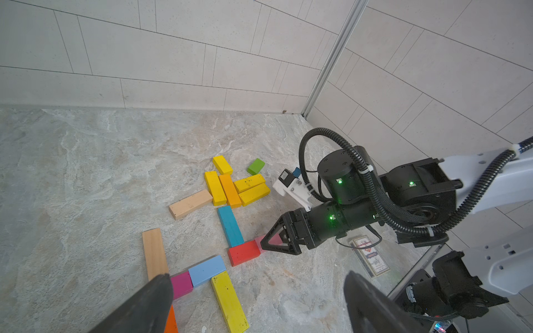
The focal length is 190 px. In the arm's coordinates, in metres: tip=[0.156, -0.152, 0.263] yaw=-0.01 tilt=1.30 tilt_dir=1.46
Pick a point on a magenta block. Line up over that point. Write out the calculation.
Magenta block: at (182, 284)
Where the gripper would land: below the picture
Gap right in the picture: about -0.047 m
Gap up in the picture: about 0.070 m
Picture right, in the arm's axes = (cos(yaw), sin(yaw)) = (cos(-0.01), sin(-0.01)) = (1.000, -0.010)
Picture up, in the arm's axes = (-sin(yaw), cos(yaw)) = (0.010, 1.000)
Move = gap right * picture right + gap up * picture up = -0.047 * (1.000, -0.010) + 0.070 * (0.010, 1.000) = (-0.046, 0.070) m
Target = tip + move = (0.156, -0.152) + (-0.046, 0.070) = (0.110, -0.082) m
Length of the move = sqrt((-0.046)^2 + 0.070^2) = 0.084 m
Lined up to begin with (within 0.02 m)? 0.084 >= 0.02, so no
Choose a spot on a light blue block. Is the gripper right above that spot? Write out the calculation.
Light blue block: at (206, 271)
Where the gripper would land: below the picture
Gap right in the picture: about -0.014 m
Gap up in the picture: about 0.091 m
Picture right, in the arm's axes = (cos(yaw), sin(yaw)) = (cos(-0.01), sin(-0.01)) = (1.000, -0.010)
Picture up, in the arm's axes = (-sin(yaw), cos(yaw)) = (0.010, 1.000)
Move = gap right * picture right + gap up * picture up = -0.014 * (1.000, -0.010) + 0.091 * (0.010, 1.000) = (-0.013, 0.091) m
Target = tip + move = (0.156, -0.152) + (-0.013, 0.091) = (0.143, -0.061) m
Length of the move = sqrt((-0.013)^2 + 0.091^2) = 0.092 m
Lined up (within 0.02 m)? 0.092 >= 0.02, so no
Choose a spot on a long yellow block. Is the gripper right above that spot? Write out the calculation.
Long yellow block: at (229, 302)
Where the gripper would land: below the picture
Gap right in the picture: about 0.032 m
Gap up in the picture: about 0.052 m
Picture right, in the arm's axes = (cos(yaw), sin(yaw)) = (cos(-0.01), sin(-0.01)) = (1.000, -0.010)
Picture up, in the arm's axes = (-sin(yaw), cos(yaw)) = (0.010, 1.000)
Move = gap right * picture right + gap up * picture up = 0.032 * (1.000, -0.010) + 0.052 * (0.010, 1.000) = (0.033, 0.052) m
Target = tip + move = (0.156, -0.152) + (0.033, 0.052) = (0.189, -0.100) m
Length of the move = sqrt(0.033^2 + 0.052^2) = 0.062 m
Lined up (within 0.02 m)? 0.062 >= 0.02, so no
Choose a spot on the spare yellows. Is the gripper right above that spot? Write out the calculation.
Spare yellows: at (214, 187)
Where the gripper would land: below the picture
Gap right in the picture: about -0.030 m
Gap up in the picture: about 0.269 m
Picture right, in the arm's axes = (cos(yaw), sin(yaw)) = (cos(-0.01), sin(-0.01)) = (1.000, -0.010)
Picture up, in the arm's axes = (-sin(yaw), cos(yaw)) = (0.010, 1.000)
Move = gap right * picture right + gap up * picture up = -0.030 * (1.000, -0.010) + 0.269 * (0.010, 1.000) = (-0.027, 0.269) m
Target = tip + move = (0.156, -0.152) + (-0.027, 0.269) = (0.129, 0.117) m
Length of the move = sqrt((-0.027)^2 + 0.269^2) = 0.270 m
Lined up (within 0.02 m)? 0.270 >= 0.02, so no
